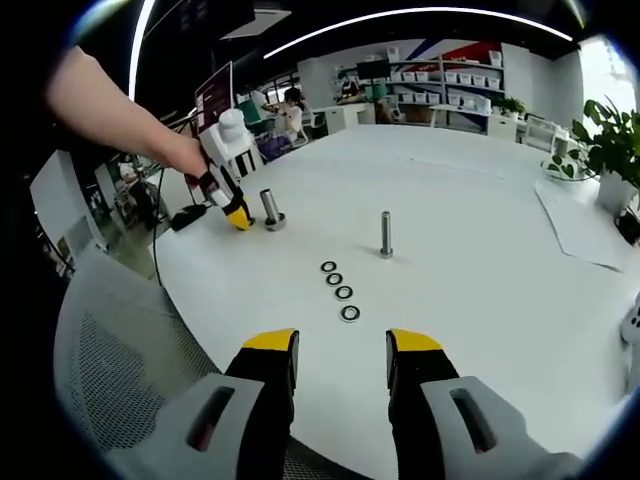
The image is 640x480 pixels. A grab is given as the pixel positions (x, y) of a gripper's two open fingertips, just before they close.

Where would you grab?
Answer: [[373, 235], [399, 235]]

